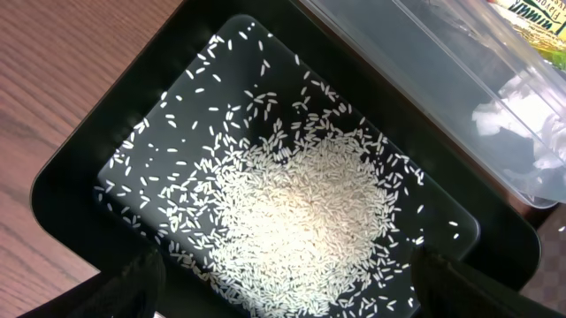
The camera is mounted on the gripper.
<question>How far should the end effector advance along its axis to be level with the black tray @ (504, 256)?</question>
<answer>Approx. 7.8 cm</answer>
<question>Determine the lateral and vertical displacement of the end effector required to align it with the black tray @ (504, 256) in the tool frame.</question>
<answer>Right 15.3 cm; down 7.6 cm</answer>
